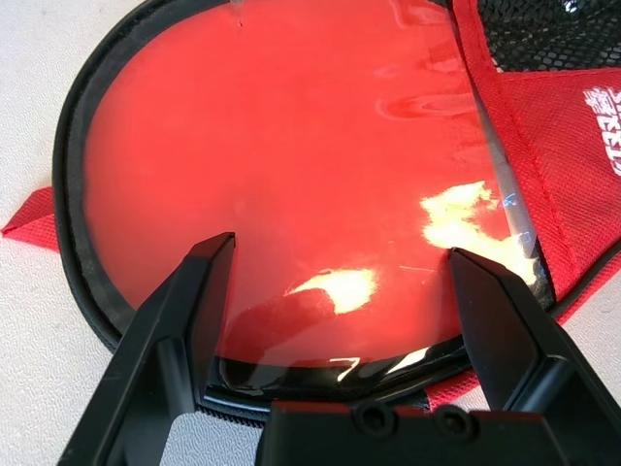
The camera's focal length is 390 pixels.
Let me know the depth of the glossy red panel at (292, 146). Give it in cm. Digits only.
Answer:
15
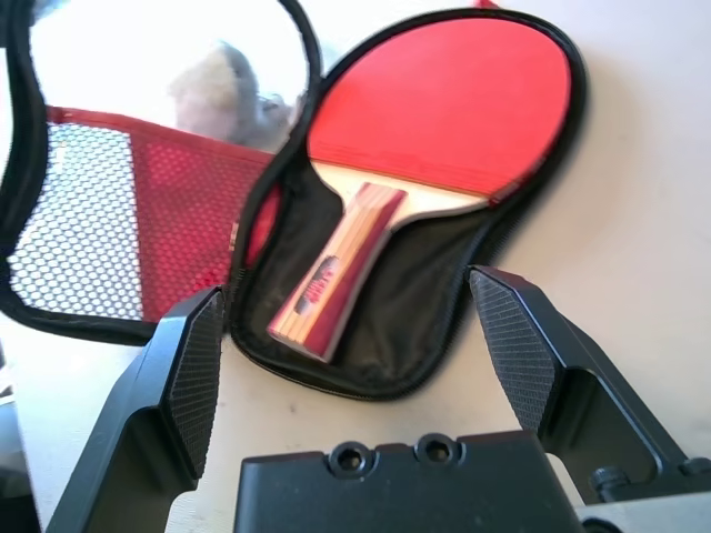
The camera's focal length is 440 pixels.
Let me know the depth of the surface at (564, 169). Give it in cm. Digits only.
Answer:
22
